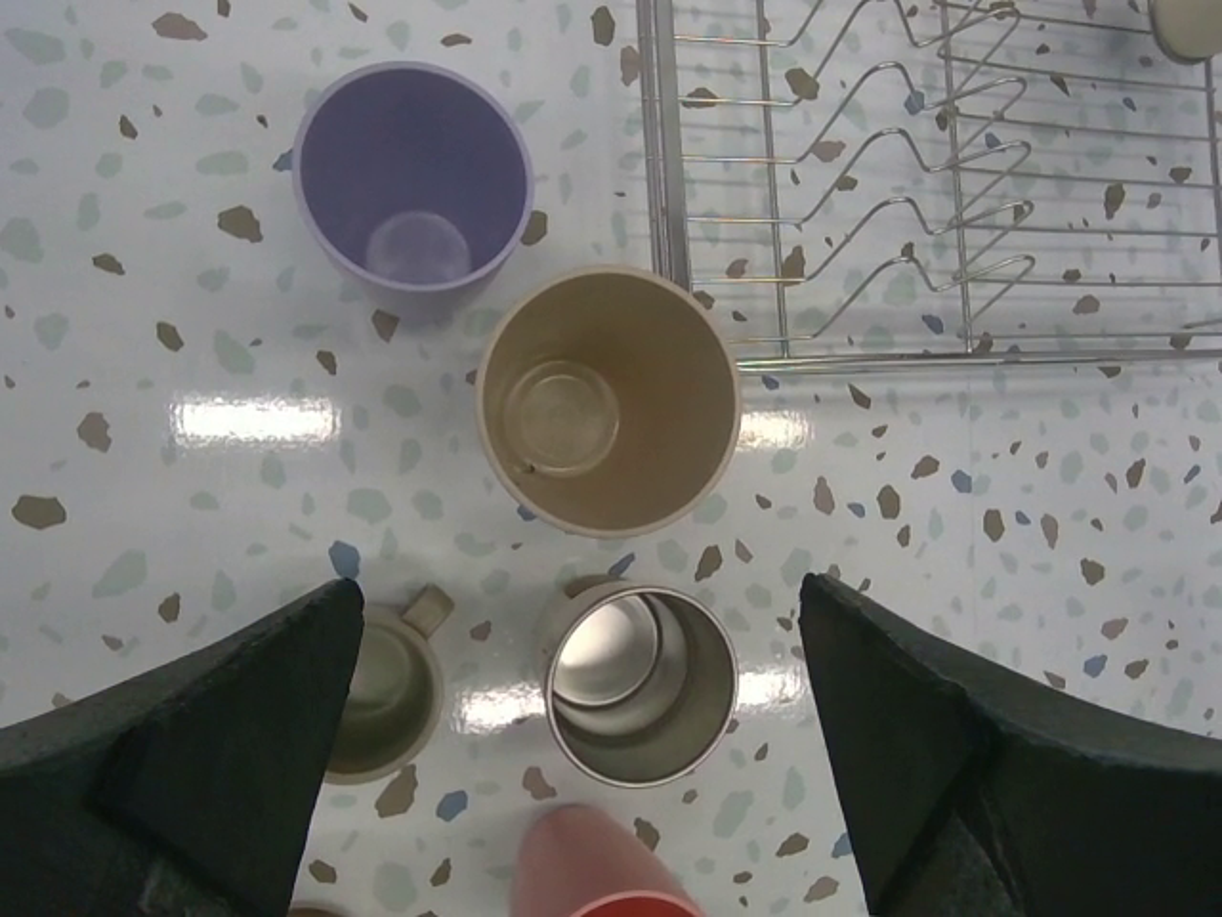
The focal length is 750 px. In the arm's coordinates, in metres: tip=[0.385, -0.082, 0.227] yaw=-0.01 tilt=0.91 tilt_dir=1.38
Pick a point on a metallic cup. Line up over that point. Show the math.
Metallic cup: at (638, 669)
Going straight down, the gripper lands at: (494, 537)
Offset right in the picture ≈ 0.071 m
Offset up in the picture ≈ -0.066 m
Picture right, in the arm's axes = (cos(yaw), sin(yaw)) = (cos(-0.01), sin(-0.01)) = (1.000, -0.010)
Picture up, in the arm's axes = (-sin(yaw), cos(yaw)) = (0.010, 1.000)
Move = offset right × picture right + offset up × picture up = 0.071 × (1.000, -0.010) + (-0.066) × (0.010, 1.000) = (0.070, -0.067) m
Goal = tip + move = (0.385, -0.082) + (0.070, -0.067) = (0.455, -0.149) m
Length of the move = √(0.070² + (-0.067)²) = 0.097 m
Lined up before the move (within 0.02 m)? 0.097 ≥ 0.02, so no
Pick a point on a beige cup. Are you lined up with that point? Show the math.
Beige cup: at (608, 377)
Going straight down, the gripper lands at: (494, 537)
Offset right in the picture ≈ 0.049 m
Offset up in the picture ≈ 0.074 m
Picture right, in the arm's axes = (cos(yaw), sin(yaw)) = (cos(-0.01), sin(-0.01)) = (1.000, -0.010)
Picture up, in the arm's axes = (-sin(yaw), cos(yaw)) = (0.010, 1.000)
Move = offset right × picture right + offset up × picture up = 0.049 × (1.000, -0.010) + 0.074 × (0.010, 1.000) = (0.050, 0.074) m
Goal = tip + move = (0.385, -0.082) + (0.050, 0.074) = (0.435, -0.008) m
Length of the move = √(0.050² + 0.074²) = 0.089 m
Lined up (within 0.02 m)? 0.089 ≥ 0.02, so no
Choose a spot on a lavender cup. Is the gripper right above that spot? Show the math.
Lavender cup: at (413, 182)
Going straight down, the gripper lands at: (494, 537)
Offset right in the picture ≈ -0.041 m
Offset up in the picture ≈ 0.154 m
Picture right, in the arm's axes = (cos(yaw), sin(yaw)) = (cos(-0.01), sin(-0.01)) = (1.000, -0.010)
Picture up, in the arm's axes = (-sin(yaw), cos(yaw)) = (0.010, 1.000)
Move = offset right × picture right + offset up × picture up = -0.041 × (1.000, -0.010) + 0.154 × (0.010, 1.000) = (-0.039, 0.154) m
Goal = tip + move = (0.385, -0.082) + (-0.039, 0.154) = (0.346, 0.072) m
Length of the move = √((-0.039)² + 0.154²) = 0.159 m
Lined up (within 0.02 m)? 0.159 ≥ 0.02, so no
